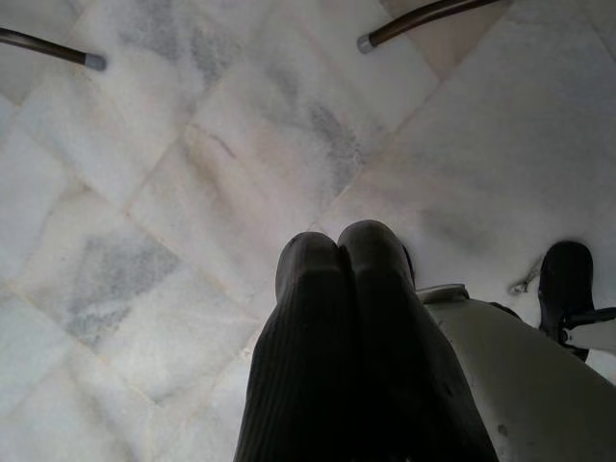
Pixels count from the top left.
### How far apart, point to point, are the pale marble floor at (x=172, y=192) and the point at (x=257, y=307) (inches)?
9.7 inches.

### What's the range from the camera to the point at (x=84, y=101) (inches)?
27.0 inches.

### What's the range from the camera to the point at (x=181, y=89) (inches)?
26.1 inches.

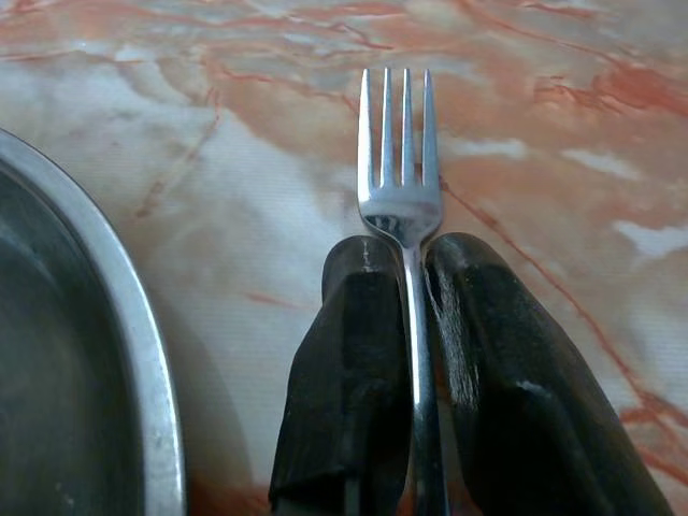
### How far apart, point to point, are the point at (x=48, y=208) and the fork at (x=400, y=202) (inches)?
3.4 inches.

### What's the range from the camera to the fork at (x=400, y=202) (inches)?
5.0 inches.

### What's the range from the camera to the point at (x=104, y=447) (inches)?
3.2 inches.

